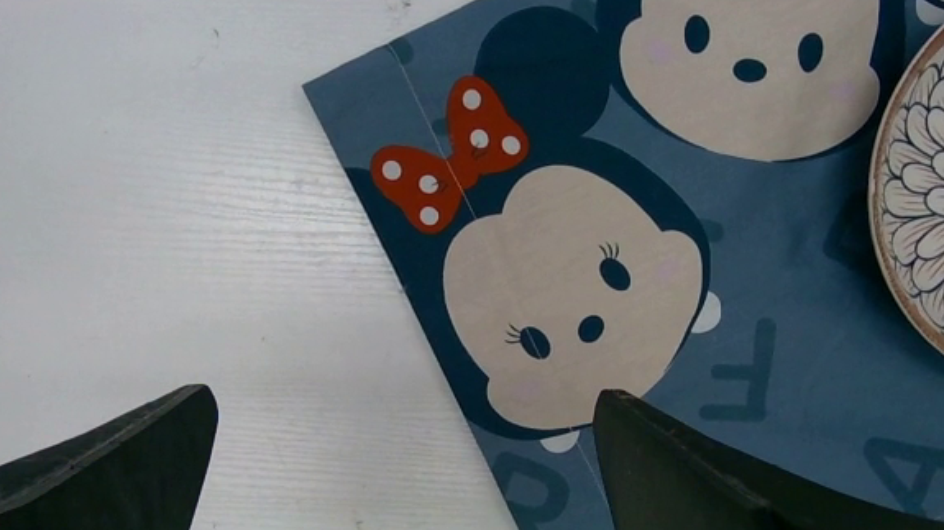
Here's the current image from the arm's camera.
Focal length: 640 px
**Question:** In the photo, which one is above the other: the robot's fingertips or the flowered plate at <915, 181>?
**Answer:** the flowered plate at <915, 181>

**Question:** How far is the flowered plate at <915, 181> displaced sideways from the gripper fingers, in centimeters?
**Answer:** 26.1 centimeters right

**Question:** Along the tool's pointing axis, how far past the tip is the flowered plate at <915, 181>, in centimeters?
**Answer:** 19.2 centimeters

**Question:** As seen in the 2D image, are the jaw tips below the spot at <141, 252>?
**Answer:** yes

